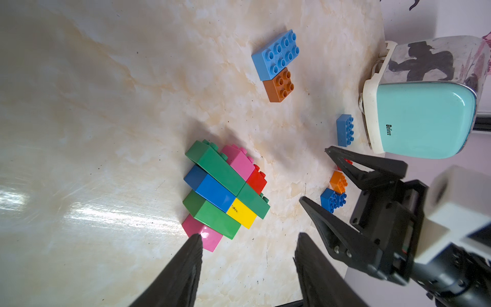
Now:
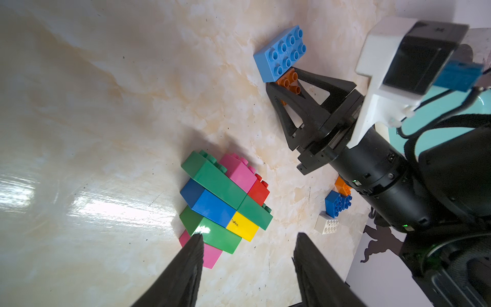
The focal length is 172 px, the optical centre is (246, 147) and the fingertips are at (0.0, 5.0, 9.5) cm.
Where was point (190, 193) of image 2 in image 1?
[193, 178]
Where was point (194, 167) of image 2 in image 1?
[198, 153]
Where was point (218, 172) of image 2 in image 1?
[219, 159]
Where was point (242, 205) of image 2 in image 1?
[241, 192]
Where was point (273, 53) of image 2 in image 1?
[269, 53]
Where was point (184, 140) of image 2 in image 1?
[188, 130]
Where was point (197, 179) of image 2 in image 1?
[200, 163]
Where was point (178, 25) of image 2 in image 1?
[185, 26]
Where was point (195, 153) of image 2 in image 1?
[199, 142]
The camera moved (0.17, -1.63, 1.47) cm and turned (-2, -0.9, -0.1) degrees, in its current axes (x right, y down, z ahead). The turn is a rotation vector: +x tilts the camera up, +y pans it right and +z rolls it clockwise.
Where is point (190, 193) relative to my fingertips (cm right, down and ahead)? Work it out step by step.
Match in image 1: (193, 178)
Lens distortion: small
With the camera's turn undone = (193, 178) rotated by (2, 0.9, 0.1) degrees = (196, 172)
Parallax in y = 172 - 193 = -21 px
Pixels from centre = 172 - 147 = 25 px
Depth = (focal length · move down - pixels from centre · move ahead) / parallax = (172 · (-1.63) - 25 · 1.47) / (-21) = (-280.36 - 36.75) / (-21) = -317.11 / (-21) = 15.1 cm
Right of the camera ≈ -5.0 cm
Down from the camera ≈ 3.8 cm
From the fingertips = (right, down, depth) - fingertips = (-5.0, 3.8, 15.1) - (0.0, 5.0, 9.5) = (-5.0, -1.2, 5.6) cm
Between the fingers? no
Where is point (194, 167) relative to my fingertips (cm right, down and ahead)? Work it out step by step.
Match in image 1: (198, 153)
Lens distortion: small
With the camera's turn undone = (198, 153) rotated by (2, 0.9, 0.1) degrees = (201, 147)
Parallax in y = 147 - 167 = -20 px
Pixels from centre = 147 - 147 = 0 px
Depth = (focal length · move down - pixels from centre · move ahead) / parallax = (172 · (-1.63) - 0 · 1.47) / (-20) = (-280.36 - 0) / (-20) = -280.36 / (-20) = 14.0 cm
Right of the camera = (x - centre x) · depth / focal length = (194 - 246) · 14.0 / 172 = -4.2 cm
Down from the camera = (y - centre y) · depth / focal length = (167 - 147) · 14.0 / 172 = 1.6 cm
From the fingertips = (right, down, depth) - fingertips = (-4.2, 1.6, 14.0) - (0.0, 5.0, 9.5) = (-4.2, -3.4, 4.5) cm
Between the fingers? no
